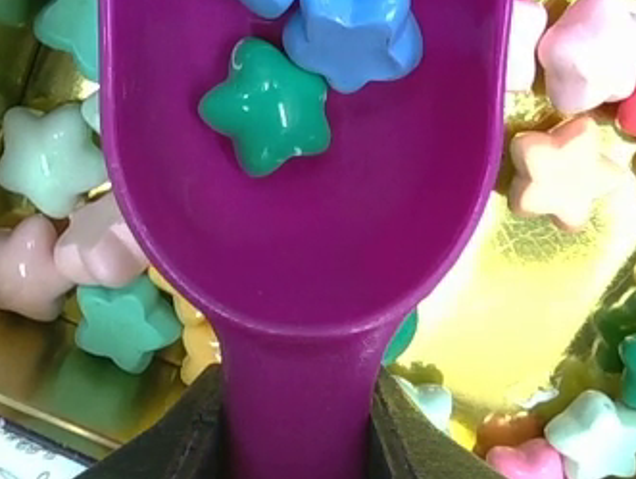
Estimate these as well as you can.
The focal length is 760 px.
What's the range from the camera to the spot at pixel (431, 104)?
5 in
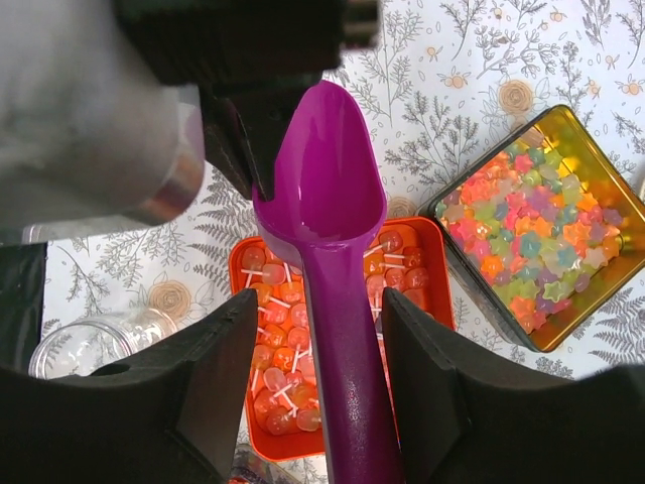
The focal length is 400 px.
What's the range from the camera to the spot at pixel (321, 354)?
5 in
